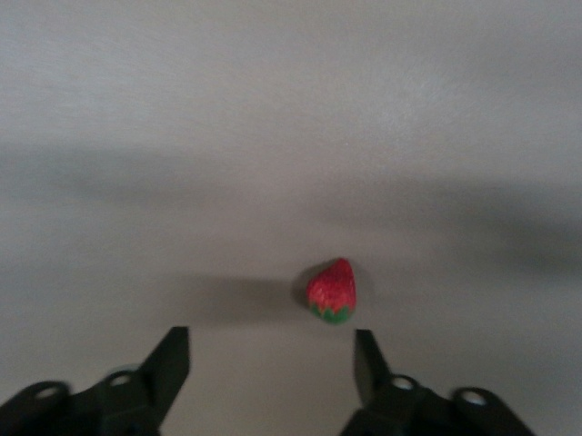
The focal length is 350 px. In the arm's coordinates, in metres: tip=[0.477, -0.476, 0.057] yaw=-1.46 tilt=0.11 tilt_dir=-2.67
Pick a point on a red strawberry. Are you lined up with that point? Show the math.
Red strawberry: pixel (332, 288)
Going straight down, the gripper lands at: (273, 300)
Offset right in the image ~ 0.035 m
Offset up in the image ~ 0.014 m
Image right, in the arm's axes = (cos(yaw), sin(yaw)) = (cos(-1.46), sin(-1.46)) = (0.111, -0.994)
Image up, in the arm's axes = (-sin(yaw), cos(yaw)) = (0.994, 0.111)
Move = offset right * image right + offset up * image up = 0.035 * (0.111, -0.994) + 0.014 * (0.994, 0.111) = (0.018, -0.033) m
Goal = tip + move = (0.477, -0.476) + (0.018, -0.033) = (0.495, -0.509) m
Distance to move = sqrt(0.018**2 + (-0.033)**2) = 0.038 m
Lined up (within 0.02 m)? 0.038 >= 0.02, so no
